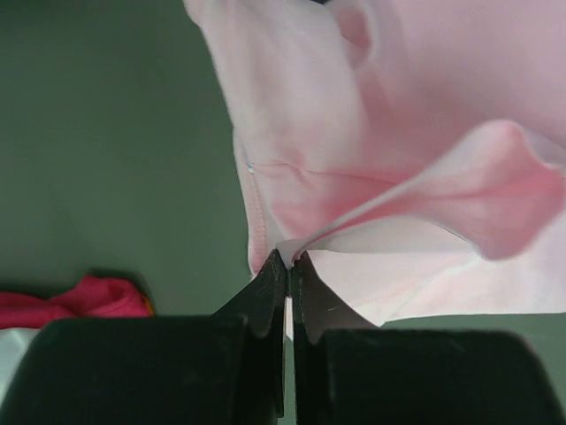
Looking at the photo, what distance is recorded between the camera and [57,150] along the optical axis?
0.251 m

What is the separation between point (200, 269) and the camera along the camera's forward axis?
27.7 cm

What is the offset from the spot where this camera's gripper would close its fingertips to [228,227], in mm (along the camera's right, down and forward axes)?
(-44, -8, 103)

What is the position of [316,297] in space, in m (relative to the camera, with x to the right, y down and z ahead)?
(0.008, 0.023, 0.095)

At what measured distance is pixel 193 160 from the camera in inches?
9.12

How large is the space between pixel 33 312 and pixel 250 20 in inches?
12.17

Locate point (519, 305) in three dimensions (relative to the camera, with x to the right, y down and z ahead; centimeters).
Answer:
(15.0, 5.9, 22.1)

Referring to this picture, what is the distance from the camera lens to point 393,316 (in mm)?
237

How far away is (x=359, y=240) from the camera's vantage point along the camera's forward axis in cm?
19.7

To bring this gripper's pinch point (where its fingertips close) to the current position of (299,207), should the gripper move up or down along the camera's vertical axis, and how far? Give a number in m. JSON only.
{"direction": "up", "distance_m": 0.022}

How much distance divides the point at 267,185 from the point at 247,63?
0.224 ft

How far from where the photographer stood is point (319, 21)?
0.171 metres

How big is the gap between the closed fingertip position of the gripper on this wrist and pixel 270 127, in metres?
0.082

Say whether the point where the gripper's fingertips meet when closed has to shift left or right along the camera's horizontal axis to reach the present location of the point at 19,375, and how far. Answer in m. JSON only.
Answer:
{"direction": "left", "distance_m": 0.026}

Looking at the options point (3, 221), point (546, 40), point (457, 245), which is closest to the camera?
point (546, 40)

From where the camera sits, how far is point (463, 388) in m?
0.030

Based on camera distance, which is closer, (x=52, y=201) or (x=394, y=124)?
(x=394, y=124)

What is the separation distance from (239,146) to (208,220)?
0.217ft

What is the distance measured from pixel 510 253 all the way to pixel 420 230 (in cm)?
5.3

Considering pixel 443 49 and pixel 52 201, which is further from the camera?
pixel 52 201

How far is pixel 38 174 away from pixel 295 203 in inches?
8.20

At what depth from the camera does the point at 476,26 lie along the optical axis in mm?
160

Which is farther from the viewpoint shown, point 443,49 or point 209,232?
point 209,232

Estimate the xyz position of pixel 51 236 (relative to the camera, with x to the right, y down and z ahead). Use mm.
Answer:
(-204, 21, 296)

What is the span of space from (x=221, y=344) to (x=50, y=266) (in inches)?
13.93

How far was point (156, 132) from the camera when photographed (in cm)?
22.7

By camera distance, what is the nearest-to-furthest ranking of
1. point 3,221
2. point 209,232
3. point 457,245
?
point 457,245 < point 209,232 < point 3,221
